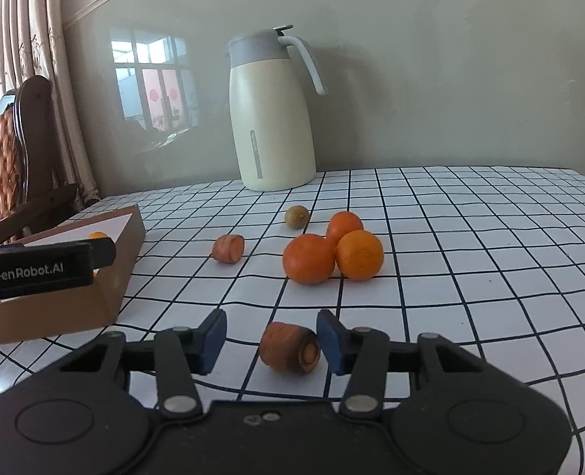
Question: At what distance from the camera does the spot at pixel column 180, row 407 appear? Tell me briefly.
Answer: Somewhere near 5.4 cm.

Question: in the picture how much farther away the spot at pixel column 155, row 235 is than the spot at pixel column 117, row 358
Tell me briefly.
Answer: Around 32.8 cm, I think.

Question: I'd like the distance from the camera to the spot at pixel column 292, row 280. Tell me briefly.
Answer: I'd estimate 25.6 cm.

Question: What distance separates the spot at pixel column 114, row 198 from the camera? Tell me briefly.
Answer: 65.7 cm from the camera.

